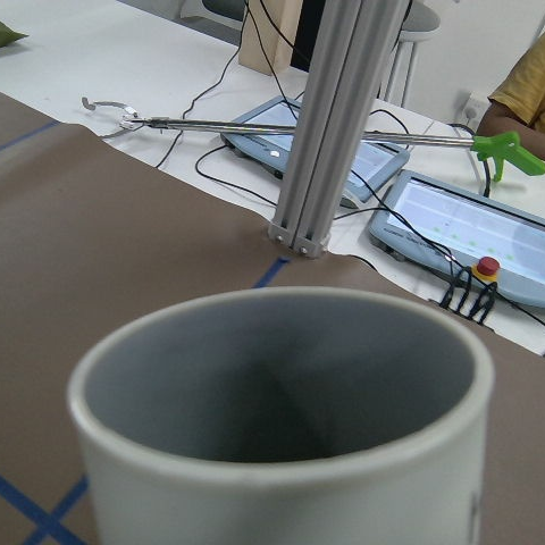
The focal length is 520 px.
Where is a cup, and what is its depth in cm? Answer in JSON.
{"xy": [268, 414], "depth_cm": 17.5}
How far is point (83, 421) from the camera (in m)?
0.115
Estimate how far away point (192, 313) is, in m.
0.158
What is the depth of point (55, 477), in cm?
39.2
